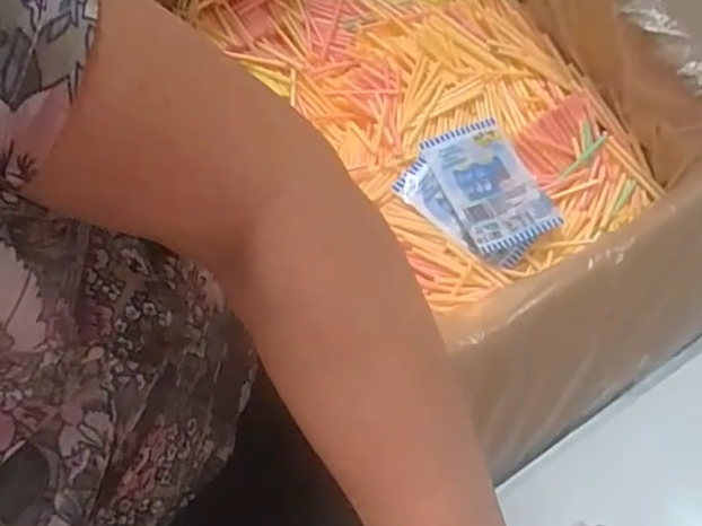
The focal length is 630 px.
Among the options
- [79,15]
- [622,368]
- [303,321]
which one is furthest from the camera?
[622,368]

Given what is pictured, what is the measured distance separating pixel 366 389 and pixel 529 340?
15.8 centimetres

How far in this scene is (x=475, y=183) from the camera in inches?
18.26

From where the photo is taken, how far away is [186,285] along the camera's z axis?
0.33 m

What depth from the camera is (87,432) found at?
0.835 feet

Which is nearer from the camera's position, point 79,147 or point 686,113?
point 79,147

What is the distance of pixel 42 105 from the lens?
0.17 metres

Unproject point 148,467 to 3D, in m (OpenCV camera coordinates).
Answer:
(-0.105, 0.106, 0.325)

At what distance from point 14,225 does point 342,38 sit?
1.274 ft

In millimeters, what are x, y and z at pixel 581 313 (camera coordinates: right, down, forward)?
(132, 29, 359)

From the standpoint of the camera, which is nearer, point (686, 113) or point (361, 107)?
point (686, 113)

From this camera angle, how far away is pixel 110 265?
0.889 feet

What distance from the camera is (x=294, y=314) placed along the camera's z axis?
22.4 centimetres

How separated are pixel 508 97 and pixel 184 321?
1.029 ft

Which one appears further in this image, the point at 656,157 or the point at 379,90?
the point at 379,90

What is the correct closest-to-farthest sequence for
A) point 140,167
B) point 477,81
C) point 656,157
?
point 140,167 → point 656,157 → point 477,81

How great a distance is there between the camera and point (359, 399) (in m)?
0.23

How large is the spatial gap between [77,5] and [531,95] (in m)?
0.39

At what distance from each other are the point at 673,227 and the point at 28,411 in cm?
34.0

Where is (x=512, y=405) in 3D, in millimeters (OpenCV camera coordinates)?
(94, 83, 365)

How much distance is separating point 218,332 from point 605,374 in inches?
9.13

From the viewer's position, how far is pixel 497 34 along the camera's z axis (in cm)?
50.2

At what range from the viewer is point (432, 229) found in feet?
1.50
